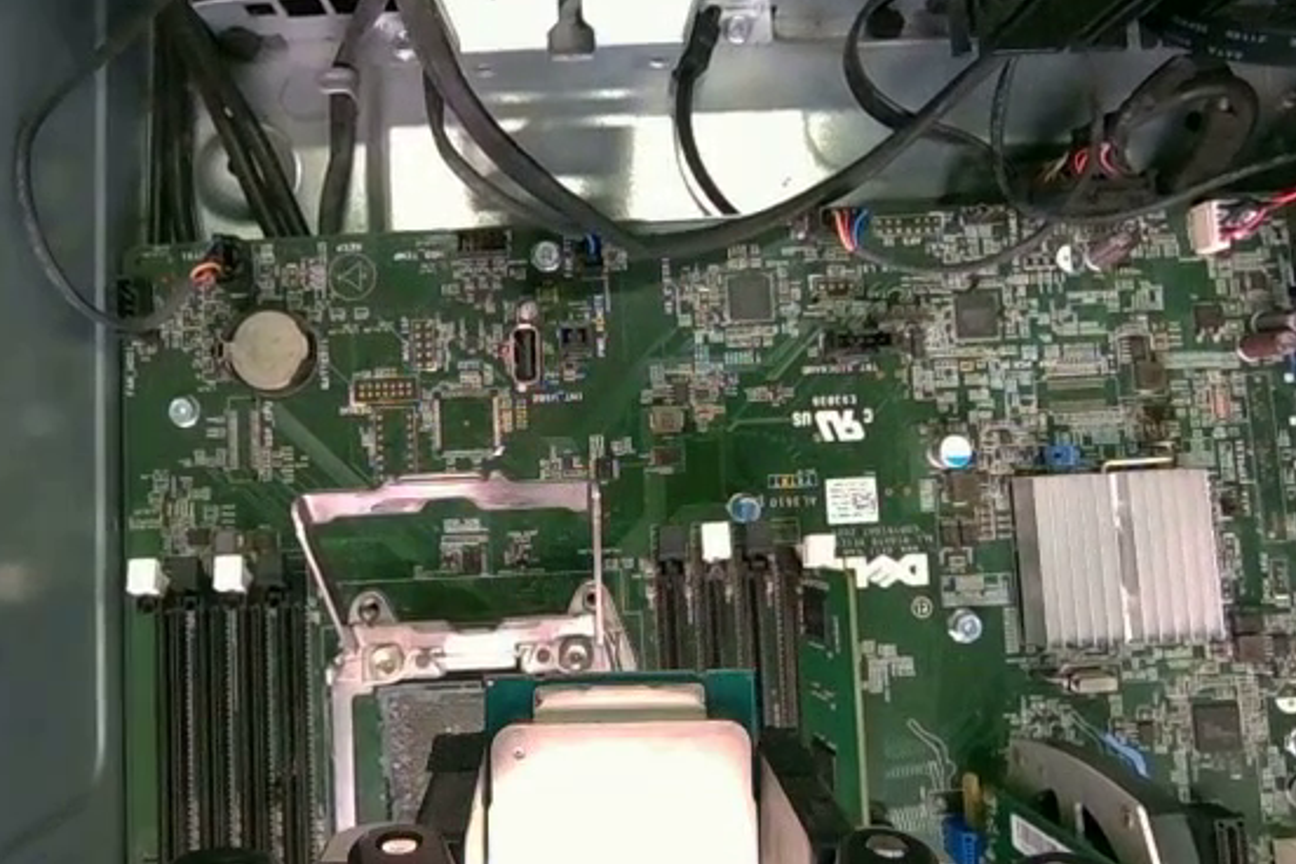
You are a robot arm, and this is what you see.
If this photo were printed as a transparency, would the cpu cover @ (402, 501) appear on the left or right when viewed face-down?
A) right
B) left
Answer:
A) right
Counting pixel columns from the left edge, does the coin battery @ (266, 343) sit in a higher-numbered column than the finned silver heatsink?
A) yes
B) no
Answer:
B) no
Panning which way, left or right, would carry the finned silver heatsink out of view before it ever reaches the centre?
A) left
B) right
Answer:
A) left
